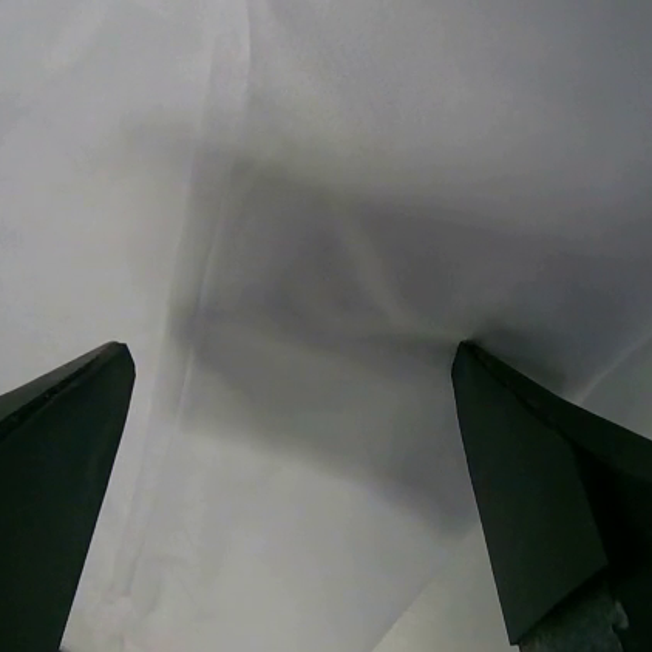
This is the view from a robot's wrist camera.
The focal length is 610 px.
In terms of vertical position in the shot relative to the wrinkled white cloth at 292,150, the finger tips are further down.
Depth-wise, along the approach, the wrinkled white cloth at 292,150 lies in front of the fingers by 30 mm.
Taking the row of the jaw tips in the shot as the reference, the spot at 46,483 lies below it.
